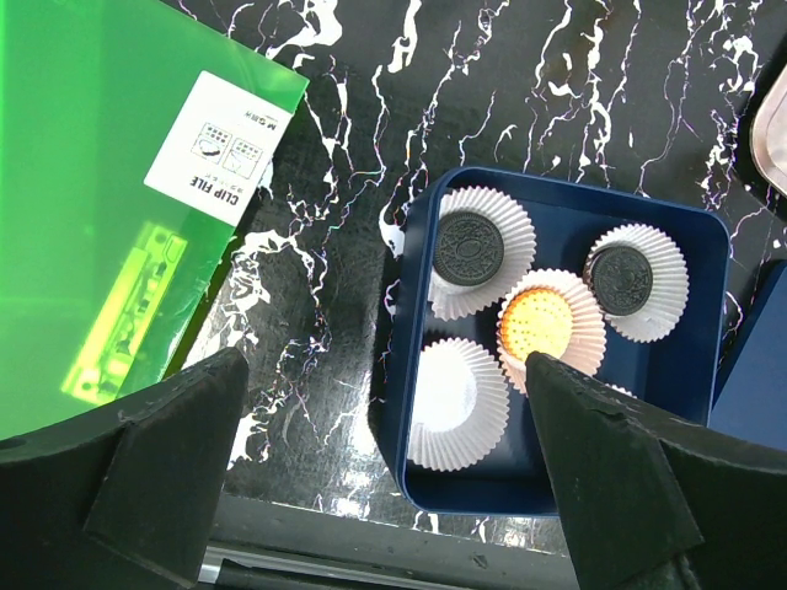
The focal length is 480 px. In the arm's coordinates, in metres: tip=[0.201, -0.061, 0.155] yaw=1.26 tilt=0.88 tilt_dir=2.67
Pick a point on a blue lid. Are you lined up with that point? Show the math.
Blue lid: at (750, 412)
Spot straight below the gripper: (343, 329)
Gap right in the picture ≈ 0.303 m
Gap up in the picture ≈ -0.061 m
Picture right, in the arm's axes = (cos(yaw), sin(yaw)) = (cos(1.26), sin(1.26)) = (0.306, 0.952)
Picture up, in the arm's axes = (-sin(yaw), cos(yaw)) = (-0.952, 0.306)
Move = gap right × picture right + gap up × picture up = 0.303 × (0.306, 0.952) + (-0.061) × (-0.952, 0.306) = (0.151, 0.270) m
Target = tip + move = (0.201, -0.061) + (0.151, 0.270) = (0.352, 0.209) m
Distance to move = √(0.151² + 0.270²) = 0.309 m
Lined up (within 0.02 m)? 0.309 ≥ 0.02, so no
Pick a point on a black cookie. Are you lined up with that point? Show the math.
Black cookie: at (469, 255)
Spot straight below the gripper: (343, 329)
Gap right in the picture ≈ 0.074 m
Gap up in the picture ≈ 0.047 m
Picture right, in the arm's axes = (cos(yaw), sin(yaw)) = (cos(1.26), sin(1.26)) = (0.306, 0.952)
Picture up, in the arm's axes = (-sin(yaw), cos(yaw)) = (-0.952, 0.306)
Move = gap right × picture right + gap up × picture up = 0.074 × (0.306, 0.952) + 0.047 × (-0.952, 0.306) = (-0.022, 0.085) m
Target = tip + move = (0.201, -0.061) + (-0.022, 0.085) = (0.179, 0.024) m
Distance to move = √((-0.022)² + 0.085²) = 0.088 m
Lined up (within 0.02 m)? 0.088 ≥ 0.02, so no
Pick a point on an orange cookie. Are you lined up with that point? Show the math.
Orange cookie: at (536, 322)
Spot straight below the gripper: (343, 329)
Gap right in the picture ≈ 0.119 m
Gap up in the picture ≈ 0.006 m
Picture right, in the arm's axes = (cos(yaw), sin(yaw)) = (cos(1.26), sin(1.26)) = (0.306, 0.952)
Picture up, in the arm's axes = (-sin(yaw), cos(yaw)) = (-0.952, 0.306)
Move = gap right × picture right + gap up × picture up = 0.119 × (0.306, 0.952) + 0.006 × (-0.952, 0.306) = (0.031, 0.115) m
Target = tip + move = (0.201, -0.061) + (0.031, 0.115) = (0.232, 0.054) m
Distance to move = √(0.031² + 0.115²) = 0.119 m
Lined up (within 0.02 m)? 0.119 ≥ 0.02, so no
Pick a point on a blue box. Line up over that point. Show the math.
Blue box: at (670, 371)
Spot straight below the gripper: (343, 329)
Gap right in the picture ≈ 0.211 m
Gap up in the picture ≈ -0.026 m
Picture right, in the arm's axes = (cos(yaw), sin(yaw)) = (cos(1.26), sin(1.26)) = (0.306, 0.952)
Picture up, in the arm's axes = (-sin(yaw), cos(yaw)) = (-0.952, 0.306)
Move = gap right × picture right + gap up × picture up = 0.211 × (0.306, 0.952) + (-0.026) × (-0.952, 0.306) = (0.089, 0.193) m
Target = tip + move = (0.201, -0.061) + (0.089, 0.193) = (0.290, 0.132) m
Distance to move = √(0.089² + 0.193²) = 0.213 m
Lined up to begin with (within 0.02 m)? 0.213 ≥ 0.02, so no
